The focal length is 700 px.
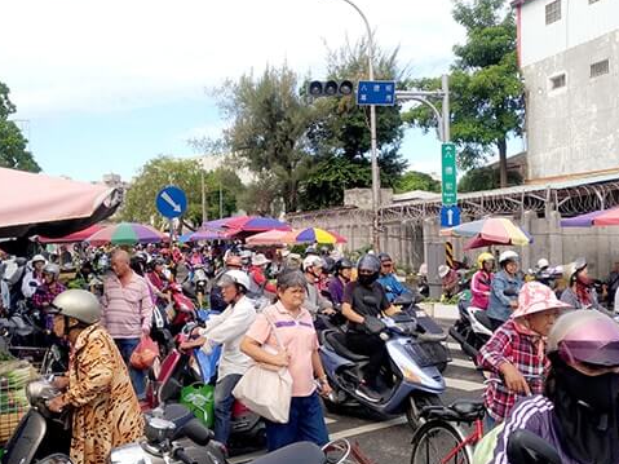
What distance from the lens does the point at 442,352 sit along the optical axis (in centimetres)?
695

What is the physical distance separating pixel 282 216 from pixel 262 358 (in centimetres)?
3341

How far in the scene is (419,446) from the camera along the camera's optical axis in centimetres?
468

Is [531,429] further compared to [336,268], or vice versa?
[336,268]

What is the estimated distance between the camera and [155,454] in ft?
11.4

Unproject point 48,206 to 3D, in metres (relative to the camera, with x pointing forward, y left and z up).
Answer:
(4.28, 1.61, 0.16)

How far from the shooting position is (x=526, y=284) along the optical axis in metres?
4.04

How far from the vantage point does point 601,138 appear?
22710mm

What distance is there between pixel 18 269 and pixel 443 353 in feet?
39.8

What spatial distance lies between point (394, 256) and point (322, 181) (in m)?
10.5

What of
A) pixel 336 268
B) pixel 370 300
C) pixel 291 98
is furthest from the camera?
pixel 291 98

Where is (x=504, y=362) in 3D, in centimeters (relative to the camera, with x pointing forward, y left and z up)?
(393, -110, -74)

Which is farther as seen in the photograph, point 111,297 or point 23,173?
point 111,297

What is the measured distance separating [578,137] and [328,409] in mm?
19013

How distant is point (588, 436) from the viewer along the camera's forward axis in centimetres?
212

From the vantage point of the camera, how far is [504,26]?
28.7 meters

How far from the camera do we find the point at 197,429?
358 centimetres

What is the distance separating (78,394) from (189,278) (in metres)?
13.6

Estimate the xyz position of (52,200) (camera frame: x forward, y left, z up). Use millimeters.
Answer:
(4314, 1599, 192)

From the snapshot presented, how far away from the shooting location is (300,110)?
36822mm

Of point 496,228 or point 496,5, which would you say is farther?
point 496,5

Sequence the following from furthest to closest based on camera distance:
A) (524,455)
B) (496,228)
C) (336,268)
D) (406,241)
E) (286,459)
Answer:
1. (406,241)
2. (496,228)
3. (336,268)
4. (286,459)
5. (524,455)

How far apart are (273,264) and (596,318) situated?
1895 centimetres
